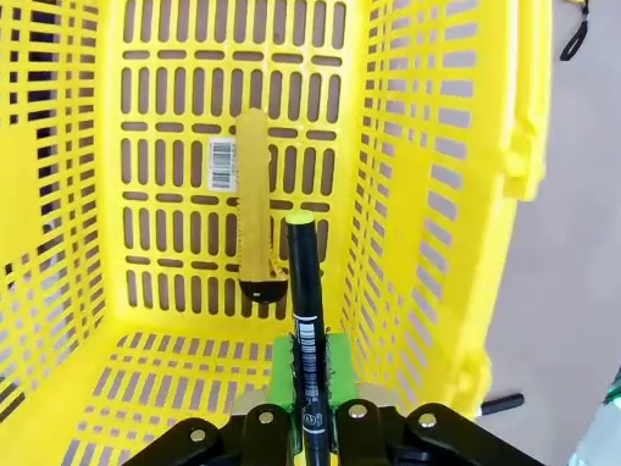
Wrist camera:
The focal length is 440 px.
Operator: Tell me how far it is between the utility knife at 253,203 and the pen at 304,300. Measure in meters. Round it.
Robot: About 0.19 m, straight-line.
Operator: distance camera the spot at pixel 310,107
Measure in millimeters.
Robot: Its depth is about 307 mm.
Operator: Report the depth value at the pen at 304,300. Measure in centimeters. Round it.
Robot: Approximately 13 cm.
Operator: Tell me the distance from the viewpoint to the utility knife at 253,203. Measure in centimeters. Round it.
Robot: 31 cm, roughly.
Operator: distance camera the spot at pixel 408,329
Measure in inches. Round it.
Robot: Somewhere near 8 in.
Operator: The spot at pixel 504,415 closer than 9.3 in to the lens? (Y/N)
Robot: N
